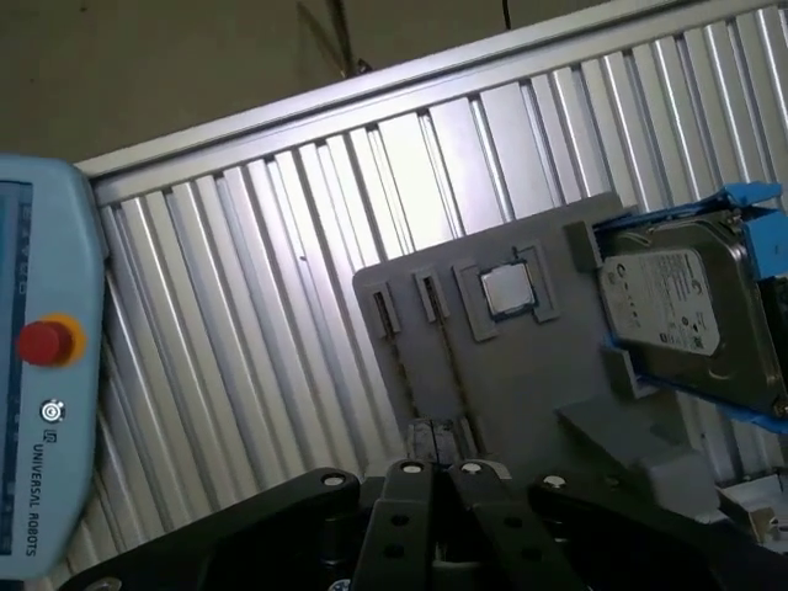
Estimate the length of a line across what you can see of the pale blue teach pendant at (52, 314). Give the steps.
Physical span ~ 28.5 cm
Edge pixels: (52, 160), (52, 566)
Span in pixels = 566 - 160 = 406 px
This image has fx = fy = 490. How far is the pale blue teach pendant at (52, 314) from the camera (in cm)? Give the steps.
Distance from the camera = focal length * physical span / span in pixels = 490 * 28.5 / 406 = 34.4 cm
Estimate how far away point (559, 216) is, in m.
0.36
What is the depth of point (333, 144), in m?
0.36
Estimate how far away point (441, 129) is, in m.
0.36
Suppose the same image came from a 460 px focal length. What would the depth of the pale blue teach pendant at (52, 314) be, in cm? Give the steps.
Distance from the camera = focal length * physical span / span in pixels = 460 * 28.5 / 406 = 32.3 cm
